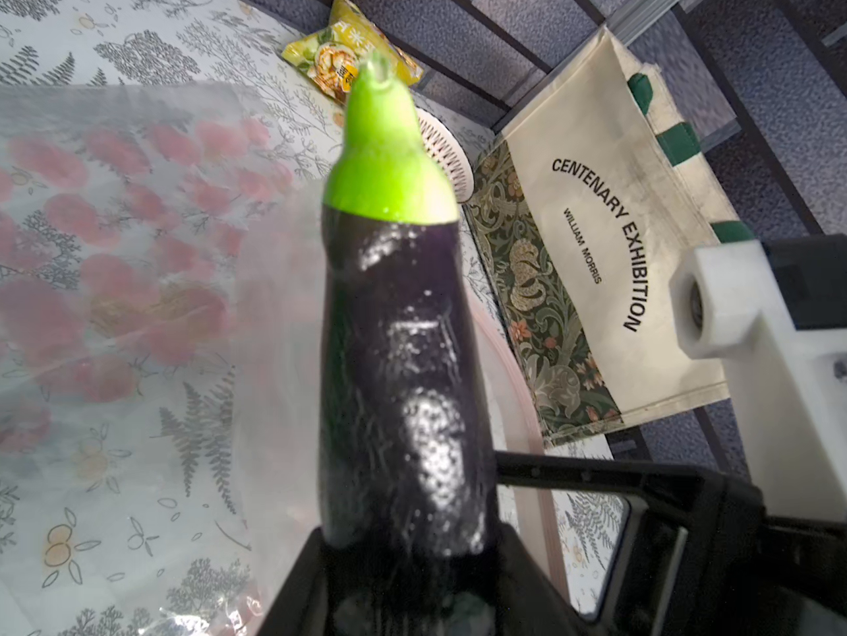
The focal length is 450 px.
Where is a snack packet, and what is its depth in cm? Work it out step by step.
Location: (327, 55)
Edge pixels: (325, 92), (381, 32)
Size in the image = sqrt((381 - 325)^2 + (92 - 32)^2) = 82 px
Actual size ≈ 8.8 cm
Distance = focal length * actual size / size in the image = 450 * 8.8 / 82 = 48.3 cm
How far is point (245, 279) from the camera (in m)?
0.326
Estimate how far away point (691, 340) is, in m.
0.159
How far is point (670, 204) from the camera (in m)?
0.388
